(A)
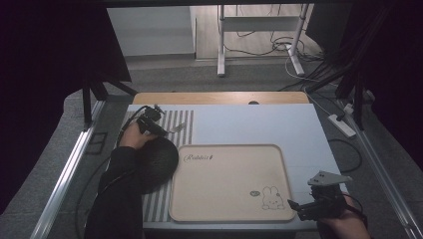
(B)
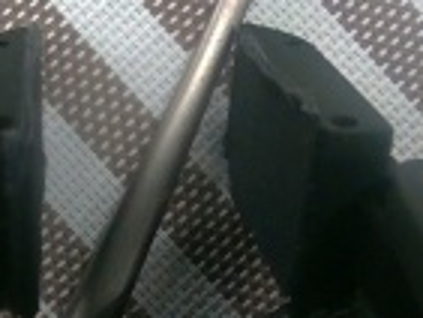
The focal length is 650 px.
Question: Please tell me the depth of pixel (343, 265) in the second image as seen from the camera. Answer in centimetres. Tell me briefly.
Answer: Close to 8.2cm.

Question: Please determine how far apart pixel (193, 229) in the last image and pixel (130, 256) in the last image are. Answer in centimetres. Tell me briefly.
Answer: 1.2cm

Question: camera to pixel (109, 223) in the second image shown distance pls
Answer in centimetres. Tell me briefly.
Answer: About 10.7cm from the camera.

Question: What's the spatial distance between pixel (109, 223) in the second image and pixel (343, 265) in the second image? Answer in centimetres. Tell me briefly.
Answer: Just about 4.1cm.

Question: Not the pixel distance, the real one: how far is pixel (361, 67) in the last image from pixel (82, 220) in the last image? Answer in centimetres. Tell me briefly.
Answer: Best guess: 5.3cm.

